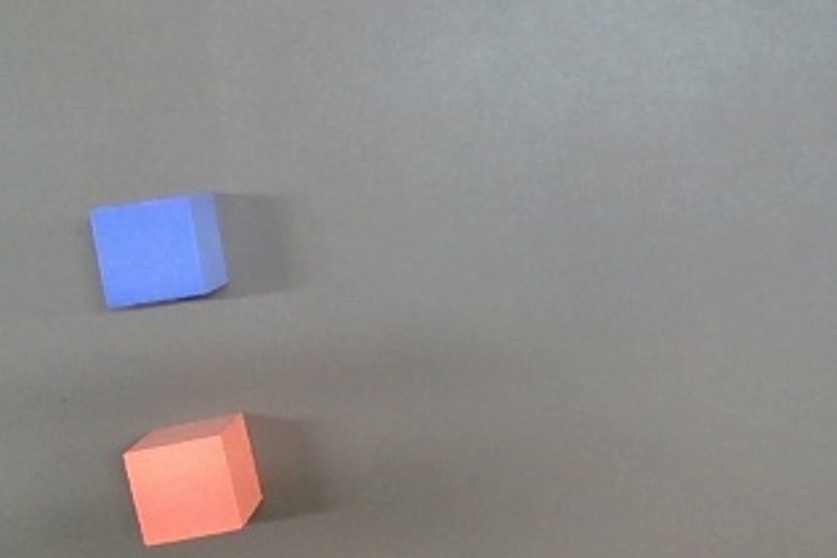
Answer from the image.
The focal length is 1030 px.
With y measured downward from the top of the image, whose center has the higher y number, the orange block at (195, 487) or the blue block at (160, 248)?
the orange block
Which image direction, left or right, takes a centred tool toward the blue block at (160, 248)?
left
